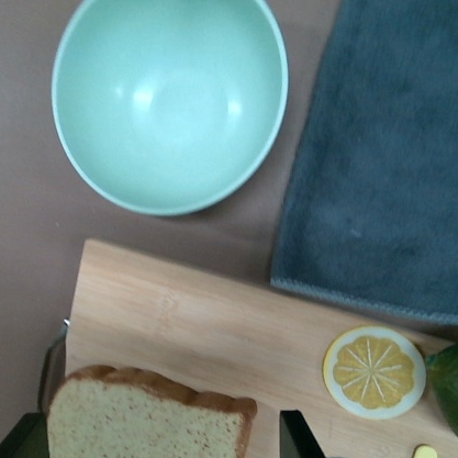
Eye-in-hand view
Q1. Should the TCP slide left or right to align with the slice at [147, 449]?
A1. left

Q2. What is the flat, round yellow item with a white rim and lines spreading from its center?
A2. It is a lemon slice.

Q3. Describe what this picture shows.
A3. A wooden board holding a slice of bread, a lemon slice and part of a green object sits near a mint-green bowl and a dark blue-grey cloth, with dark gripper tips at the bottom edge.

Q4. End effector frame, image vertical: up or down toward the slice at [147, 449]?
A4. down

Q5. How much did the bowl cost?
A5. Can't tell from the photo.

Q6. How far forward is the slice at [147, 449], measured from the fingertips along where the gripper points in centimetres?
A6. 11.8

